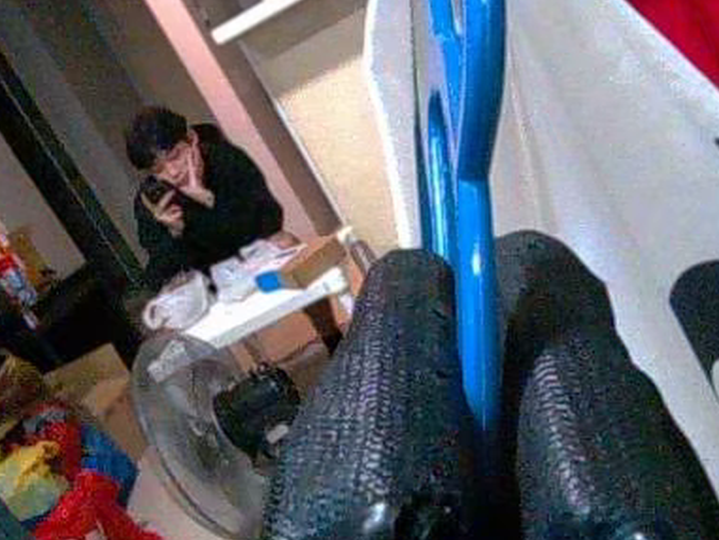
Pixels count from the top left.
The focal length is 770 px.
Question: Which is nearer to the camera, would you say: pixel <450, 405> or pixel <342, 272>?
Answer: pixel <450, 405>

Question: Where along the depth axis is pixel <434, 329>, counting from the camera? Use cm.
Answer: 7.1 cm

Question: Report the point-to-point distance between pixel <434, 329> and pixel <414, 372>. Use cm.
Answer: 0.6 cm

